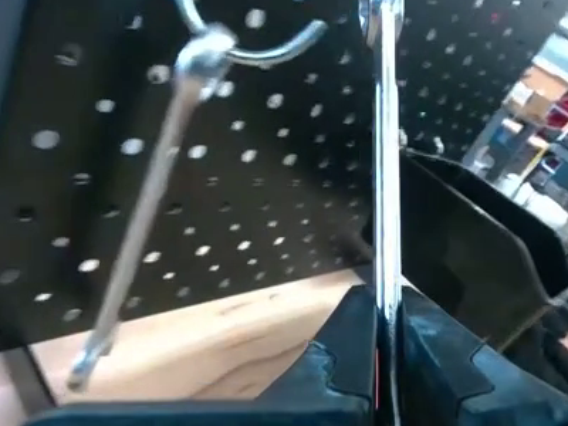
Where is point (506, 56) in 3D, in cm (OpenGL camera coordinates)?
(14.0, 9.9, -27.6)

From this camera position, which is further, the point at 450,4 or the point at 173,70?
the point at 450,4

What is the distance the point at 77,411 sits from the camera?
1.46 inches

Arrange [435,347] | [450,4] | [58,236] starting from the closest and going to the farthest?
1. [435,347]
2. [58,236]
3. [450,4]

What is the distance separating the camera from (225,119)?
0.174m

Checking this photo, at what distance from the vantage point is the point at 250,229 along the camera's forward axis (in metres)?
0.228

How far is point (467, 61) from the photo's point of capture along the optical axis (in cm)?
25.6

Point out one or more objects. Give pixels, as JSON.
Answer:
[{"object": "thin silver wrench", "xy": [379, 134]}, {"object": "ring hook", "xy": [260, 57]}]

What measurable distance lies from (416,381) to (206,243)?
0.152 metres

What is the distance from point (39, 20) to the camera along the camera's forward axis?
0.389 feet

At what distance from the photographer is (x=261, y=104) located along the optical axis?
180 millimetres

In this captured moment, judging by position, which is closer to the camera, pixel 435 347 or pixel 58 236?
pixel 435 347

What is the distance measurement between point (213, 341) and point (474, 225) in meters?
0.150

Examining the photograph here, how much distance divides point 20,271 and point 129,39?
0.274 feet

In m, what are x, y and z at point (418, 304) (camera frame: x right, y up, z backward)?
(0.027, -0.019, -0.090)

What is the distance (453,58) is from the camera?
242 mm

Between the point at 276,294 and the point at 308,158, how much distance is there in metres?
0.124

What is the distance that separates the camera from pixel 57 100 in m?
0.133
